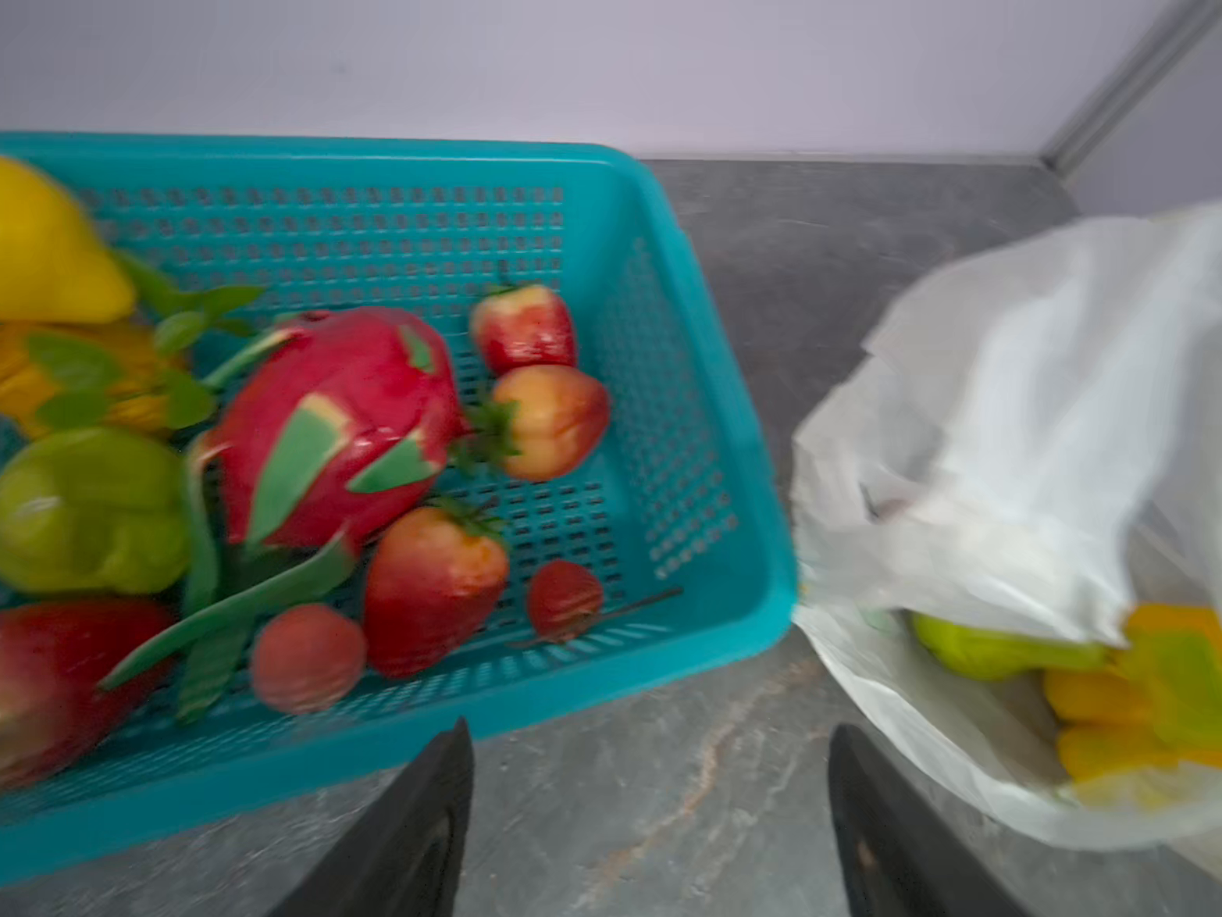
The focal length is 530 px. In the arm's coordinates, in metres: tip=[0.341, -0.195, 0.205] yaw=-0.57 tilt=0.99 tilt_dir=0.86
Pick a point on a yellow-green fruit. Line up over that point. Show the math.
Yellow-green fruit: at (12, 248)
Spot straight below the gripper: (546, 775)
Gap right in the image ~ -0.216 m
Gap up in the image ~ 0.157 m
Image right, in the arm's axes = (cos(yaw), sin(yaw)) = (cos(-0.57), sin(-0.57)) = (0.842, -0.540)
Image up, in the arm's axes = (-sin(yaw), cos(yaw)) = (0.540, 0.842)
Move = gap right * image right + gap up * image up = -0.216 * (0.842, -0.540) + 0.157 * (0.540, 0.842) = (-0.097, 0.249) m
Target = tip + move = (0.341, -0.195) + (-0.097, 0.249) = (0.244, 0.054) m
Length of the move = sqrt((-0.097)**2 + 0.249**2) = 0.267 m
Already lined up (within 0.02 m)? 0.267 >= 0.02, so no
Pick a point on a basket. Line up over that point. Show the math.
Basket: at (350, 223)
Spot straight below the gripper: (546, 775)
Gap right in the image ~ -0.128 m
Gap up in the image ~ 0.236 m
Image right, in the arm's axes = (cos(yaw), sin(yaw)) = (cos(-0.57), sin(-0.57)) = (0.842, -0.540)
Image up, in the arm's axes = (-sin(yaw), cos(yaw)) = (0.540, 0.842)
Move = gap right * image right + gap up * image up = -0.128 * (0.842, -0.540) + 0.236 * (0.540, 0.842) = (0.020, 0.268) m
Target = tip + move = (0.341, -0.195) + (0.020, 0.268) = (0.361, 0.073) m
Length of the move = sqrt(0.020**2 + 0.268**2) = 0.269 m
Already lined up (within 0.02 m)? 0.269 >= 0.02, so no
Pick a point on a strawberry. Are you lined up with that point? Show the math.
Strawberry: at (521, 320)
Spot straight below the gripper: (546, 775)
Gap right in the image ~ -0.036 m
Gap up in the image ~ 0.214 m
Image right, in the arm's axes = (cos(yaw), sin(yaw)) = (cos(-0.57), sin(-0.57)) = (0.842, -0.540)
Image up, in the arm's axes = (-sin(yaw), cos(yaw)) = (0.540, 0.842)
Move = gap right * image right + gap up * image up = -0.036 * (0.842, -0.540) + 0.214 * (0.540, 0.842) = (0.085, 0.200) m
Target = tip + move = (0.341, -0.195) + (0.085, 0.200) = (0.426, 0.005) m
Length of the move = sqrt(0.085**2 + 0.200**2) = 0.217 m
Lined up (within 0.02 m)? 0.217 >= 0.02, so no
